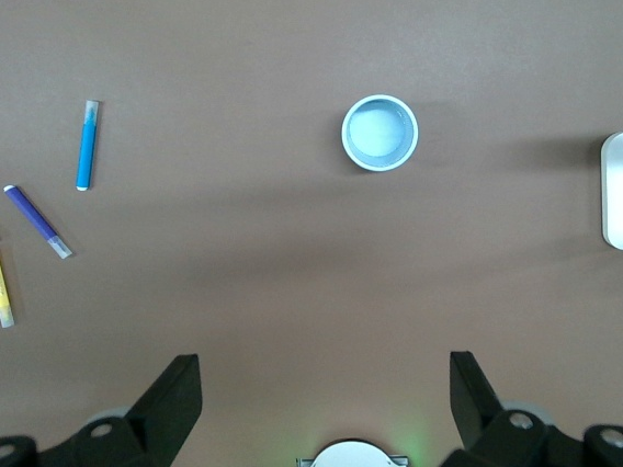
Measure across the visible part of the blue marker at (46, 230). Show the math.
Actual size ~ 13.2 cm
Endpoints: (8, 186), (68, 256)
Size in pixels = sqrt((68 - 8)**2 + (256 - 186)**2) = 92 px
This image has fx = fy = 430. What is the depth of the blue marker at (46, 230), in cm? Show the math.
Depth = focal length * actual size / size in pixels = 430 * 13.2 / 92 = 61.7 cm
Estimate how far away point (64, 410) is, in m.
0.716
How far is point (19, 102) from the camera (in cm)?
60.9
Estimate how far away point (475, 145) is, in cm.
59.7
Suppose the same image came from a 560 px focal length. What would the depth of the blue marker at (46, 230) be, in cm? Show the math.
Depth = focal length * actual size / size in pixels = 560 * 13.2 / 92 = 80.3 cm
